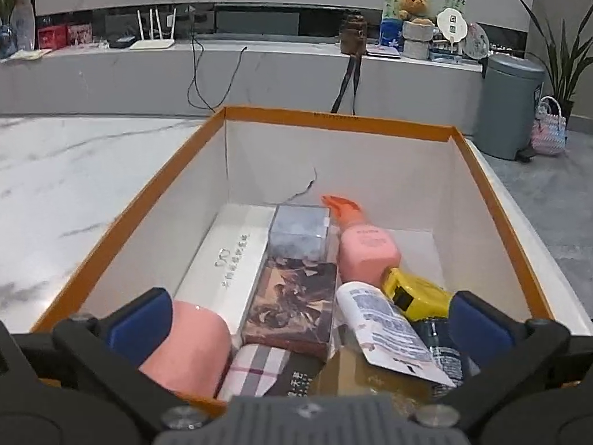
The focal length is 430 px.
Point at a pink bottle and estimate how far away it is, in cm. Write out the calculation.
Location: (368, 251)
Edge pixels: (339, 244), (388, 233)
Span in pixels = √((388 - 339)² + (244 - 233)²) = 50 px
Physical span ≈ 4.2 cm
Depth = focal length · physical span / span in pixels = 430 · 4.2 / 50 = 36.1 cm
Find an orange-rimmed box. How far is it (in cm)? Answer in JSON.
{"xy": [419, 180], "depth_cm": 40.2}
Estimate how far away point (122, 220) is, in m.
0.22
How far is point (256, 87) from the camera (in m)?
1.83
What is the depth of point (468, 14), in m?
1.86
